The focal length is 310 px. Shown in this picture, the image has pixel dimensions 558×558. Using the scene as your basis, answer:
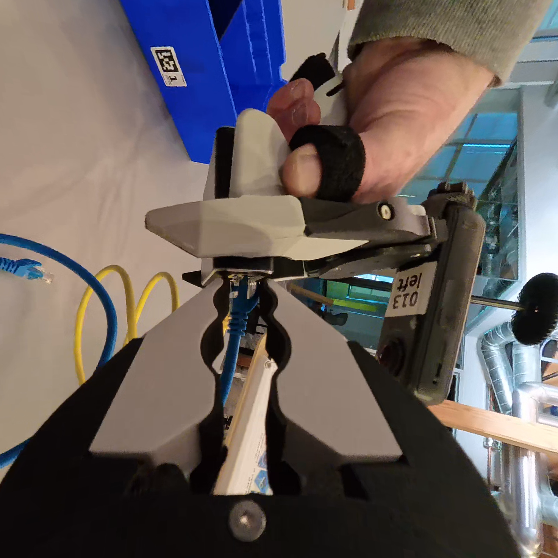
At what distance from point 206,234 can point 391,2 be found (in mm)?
153

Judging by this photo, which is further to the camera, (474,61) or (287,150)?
(474,61)

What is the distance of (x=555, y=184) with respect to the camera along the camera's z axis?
3670 millimetres

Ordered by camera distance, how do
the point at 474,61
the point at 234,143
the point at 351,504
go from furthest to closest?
the point at 474,61 → the point at 234,143 → the point at 351,504

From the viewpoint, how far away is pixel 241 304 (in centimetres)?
13.7

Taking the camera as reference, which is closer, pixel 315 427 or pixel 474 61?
pixel 315 427

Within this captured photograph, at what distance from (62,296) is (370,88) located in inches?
12.26

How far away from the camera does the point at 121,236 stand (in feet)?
1.178

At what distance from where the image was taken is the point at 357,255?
6.35 inches

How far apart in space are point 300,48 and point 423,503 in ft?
3.854

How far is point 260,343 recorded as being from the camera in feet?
1.556

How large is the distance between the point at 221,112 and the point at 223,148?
299 mm

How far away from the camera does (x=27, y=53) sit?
23.9 cm

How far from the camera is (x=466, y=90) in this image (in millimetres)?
170

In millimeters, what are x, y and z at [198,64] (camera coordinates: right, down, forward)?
(-91, -229, 350)

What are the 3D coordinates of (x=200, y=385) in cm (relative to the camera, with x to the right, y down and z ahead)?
(-2.0, 2.8, 7.4)

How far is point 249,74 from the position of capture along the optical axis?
0.547 m

